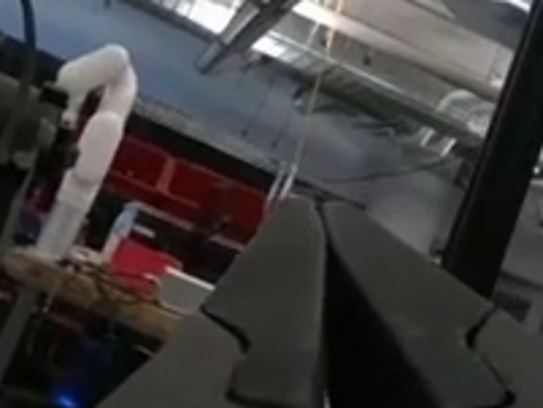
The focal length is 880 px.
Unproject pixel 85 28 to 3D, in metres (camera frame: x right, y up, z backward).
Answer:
(-1.083, 1.021, -4.962)

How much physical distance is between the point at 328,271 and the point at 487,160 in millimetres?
665

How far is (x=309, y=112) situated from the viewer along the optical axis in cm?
514.1

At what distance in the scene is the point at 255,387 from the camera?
0.064 metres

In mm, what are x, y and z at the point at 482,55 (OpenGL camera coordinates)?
(1111, 792, -4602)

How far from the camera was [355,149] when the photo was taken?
205.46 inches

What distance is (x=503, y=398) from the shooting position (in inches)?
2.48

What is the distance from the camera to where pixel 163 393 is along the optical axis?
0.209 feet

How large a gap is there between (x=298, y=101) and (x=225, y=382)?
16.893ft

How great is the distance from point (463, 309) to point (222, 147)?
4.957 meters

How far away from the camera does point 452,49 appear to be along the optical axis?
4601mm

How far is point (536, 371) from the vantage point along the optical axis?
67 millimetres

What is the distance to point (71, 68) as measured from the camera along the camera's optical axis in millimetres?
2652

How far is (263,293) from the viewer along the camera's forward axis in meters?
0.081

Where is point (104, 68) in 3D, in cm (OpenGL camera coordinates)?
(-52.4, 42.4, -268.5)
